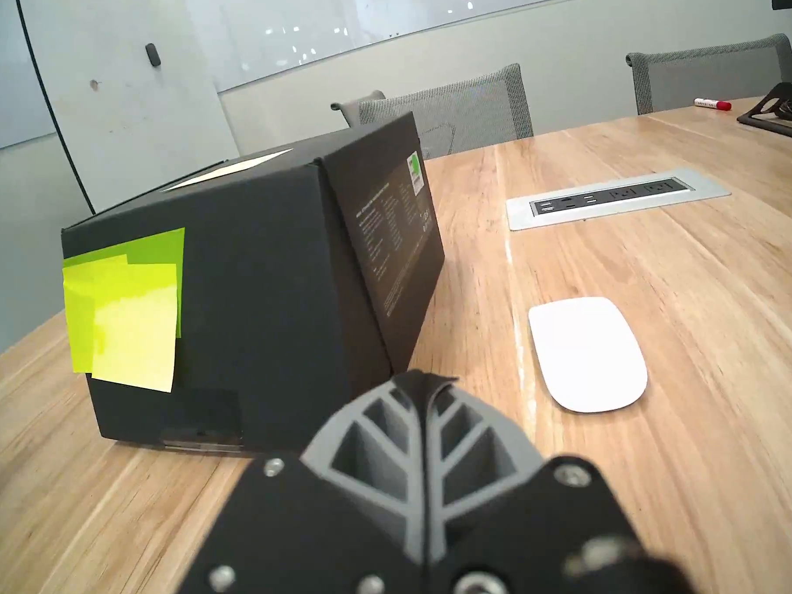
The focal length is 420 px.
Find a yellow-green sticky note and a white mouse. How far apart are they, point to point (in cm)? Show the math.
Yellow-green sticky note: at (136, 295), depth ~ 24.9 cm
White mouse: at (591, 361), depth ~ 23.8 cm
Difference across the image ~ 27.7 cm
Depth difference = 24.9 - 23.8 = 1.1 cm
Distance = sqrt(difference across the image**2 + depth difference**2) = sqrt(27.7**2 + 1.1**2) = 27.7 cm
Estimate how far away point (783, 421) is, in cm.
17.6
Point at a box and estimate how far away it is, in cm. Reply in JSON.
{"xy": [311, 268], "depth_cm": 21.7}
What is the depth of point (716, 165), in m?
0.518
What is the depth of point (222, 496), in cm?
22.4
